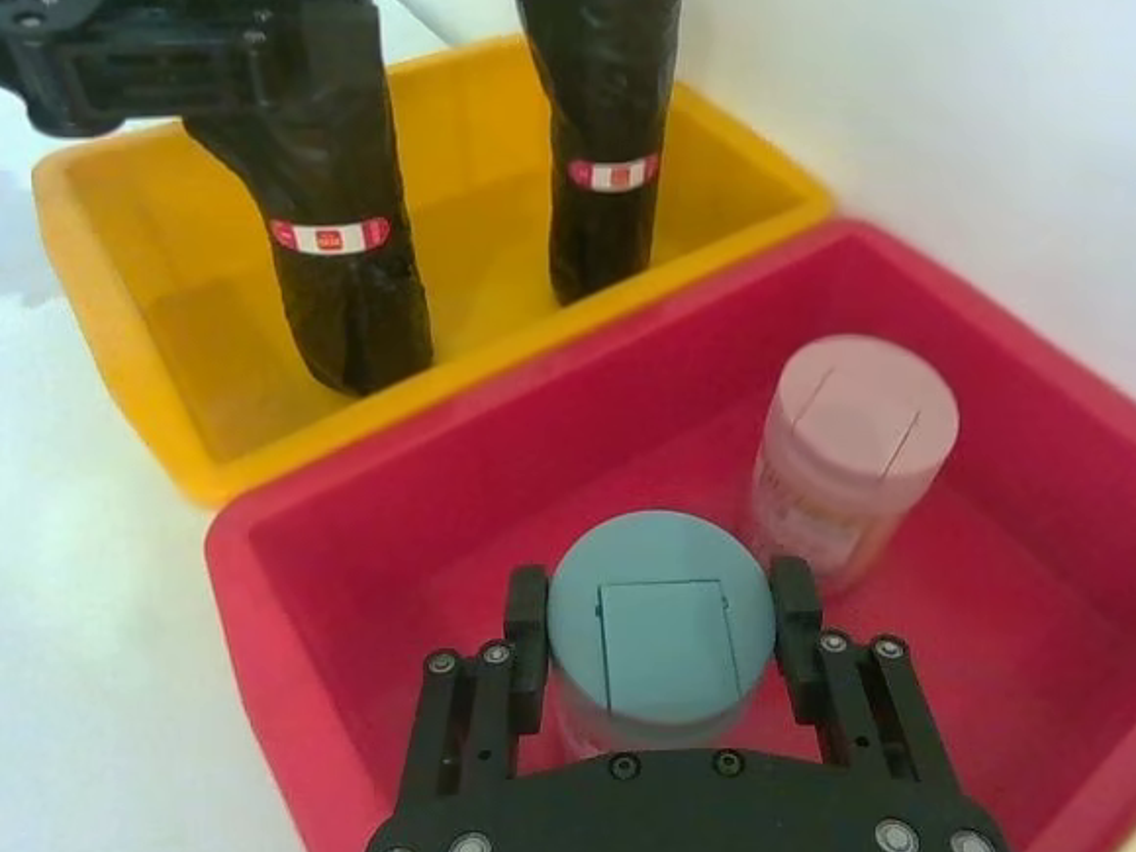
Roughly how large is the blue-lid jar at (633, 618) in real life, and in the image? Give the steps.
True size ≈ 4.6 cm
Edges: (547, 618), (774, 618)
Apparent size = 774 - 547 = 227 px
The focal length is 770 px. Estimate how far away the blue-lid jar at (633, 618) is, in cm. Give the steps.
Depth = focal length * true size / apparent size = 770 * 4.6 / 227 = 15.6 cm
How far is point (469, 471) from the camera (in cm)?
22.6
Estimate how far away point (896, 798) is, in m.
0.10
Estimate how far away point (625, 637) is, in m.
0.15
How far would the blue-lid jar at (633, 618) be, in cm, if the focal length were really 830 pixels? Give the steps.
Depth = focal length * true size / apparent size = 830 * 4.6 / 227 = 16.8 cm
